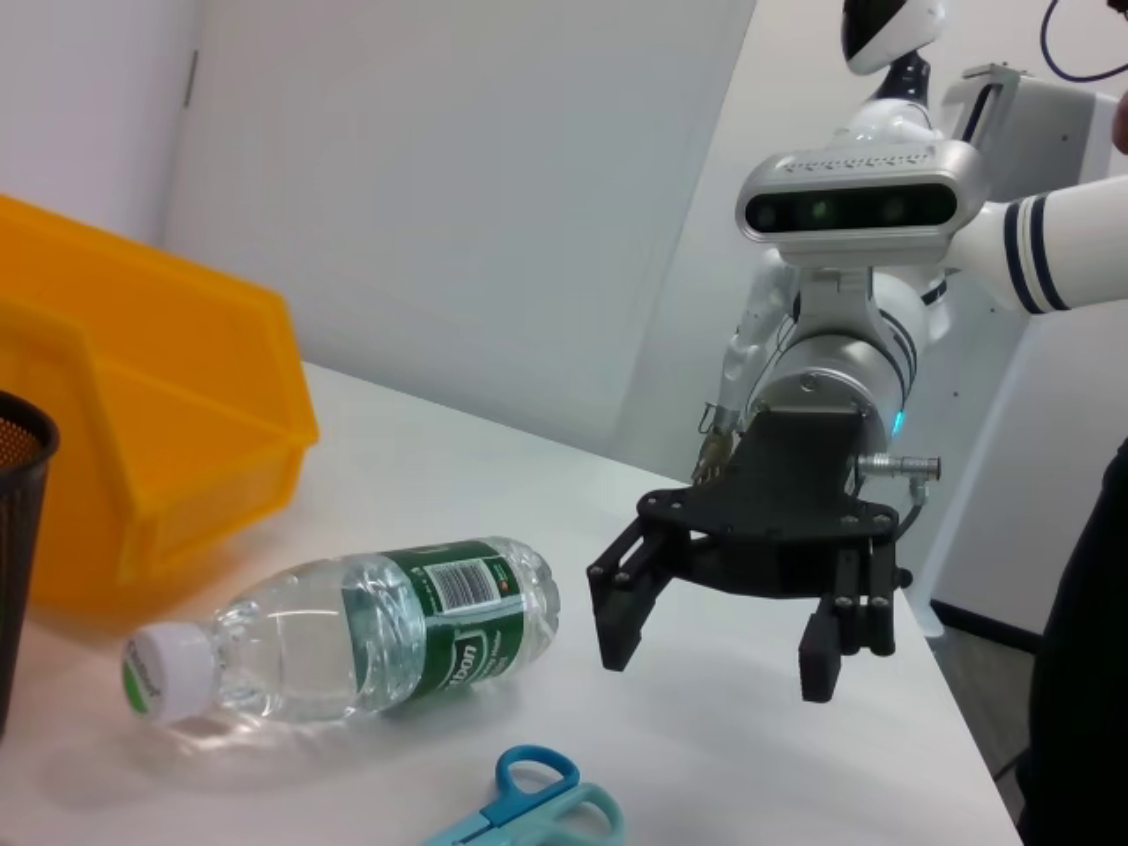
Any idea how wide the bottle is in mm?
58 millimeters
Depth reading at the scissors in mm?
381 millimeters
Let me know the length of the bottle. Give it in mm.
177 millimeters
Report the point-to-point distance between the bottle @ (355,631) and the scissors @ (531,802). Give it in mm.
87 millimeters
